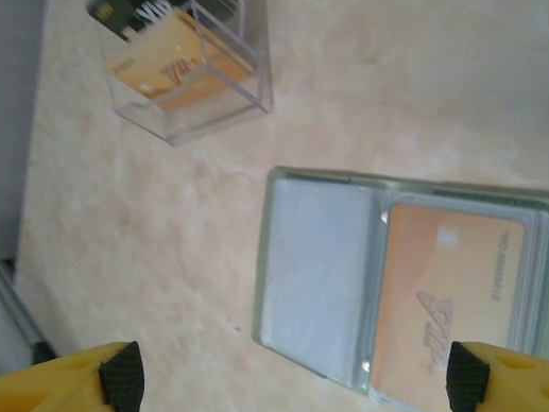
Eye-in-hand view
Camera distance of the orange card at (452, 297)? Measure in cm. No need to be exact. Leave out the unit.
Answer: 17
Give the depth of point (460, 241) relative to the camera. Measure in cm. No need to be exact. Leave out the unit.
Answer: 17
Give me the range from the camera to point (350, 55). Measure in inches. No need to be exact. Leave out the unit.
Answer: 8
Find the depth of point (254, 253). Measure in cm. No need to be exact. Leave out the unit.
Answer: 26
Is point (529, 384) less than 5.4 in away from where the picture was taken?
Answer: yes
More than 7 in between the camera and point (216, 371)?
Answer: yes
